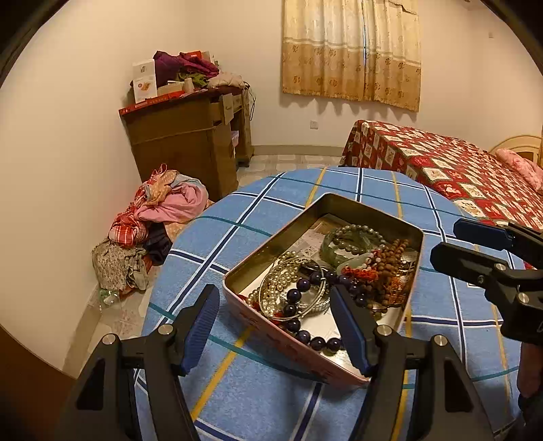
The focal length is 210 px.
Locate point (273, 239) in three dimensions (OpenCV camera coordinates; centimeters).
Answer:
(-0.1, 0.6, 21.7)

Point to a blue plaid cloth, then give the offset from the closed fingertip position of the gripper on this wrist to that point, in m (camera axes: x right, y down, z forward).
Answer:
(272,390), offset (-0.001, 0.091, 0.003)

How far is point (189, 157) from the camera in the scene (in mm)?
1069

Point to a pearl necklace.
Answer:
[278,278]

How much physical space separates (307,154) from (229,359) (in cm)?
228.8

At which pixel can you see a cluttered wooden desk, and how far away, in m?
(190, 142), 1.011 m

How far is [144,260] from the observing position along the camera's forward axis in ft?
3.157

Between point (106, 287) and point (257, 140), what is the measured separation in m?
1.990

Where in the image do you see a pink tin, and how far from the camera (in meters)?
(339, 200), 0.279 meters

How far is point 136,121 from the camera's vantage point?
35.25 inches

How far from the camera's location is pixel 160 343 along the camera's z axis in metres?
0.063

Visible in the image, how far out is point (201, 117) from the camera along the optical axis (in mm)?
919

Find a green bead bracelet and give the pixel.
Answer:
(356, 237)

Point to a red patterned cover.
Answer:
(458, 170)

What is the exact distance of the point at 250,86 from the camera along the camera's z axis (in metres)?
1.718

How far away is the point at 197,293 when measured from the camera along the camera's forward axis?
0.670ft

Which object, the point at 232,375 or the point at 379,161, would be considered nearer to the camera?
the point at 232,375

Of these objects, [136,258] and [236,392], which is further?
[136,258]

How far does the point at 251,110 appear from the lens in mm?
1901

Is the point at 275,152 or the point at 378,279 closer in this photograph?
the point at 378,279

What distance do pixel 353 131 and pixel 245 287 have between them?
4.636ft

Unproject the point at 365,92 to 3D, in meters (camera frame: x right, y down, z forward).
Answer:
(0.918, -1.408, 1.586)

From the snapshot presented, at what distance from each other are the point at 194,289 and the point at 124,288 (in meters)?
0.903
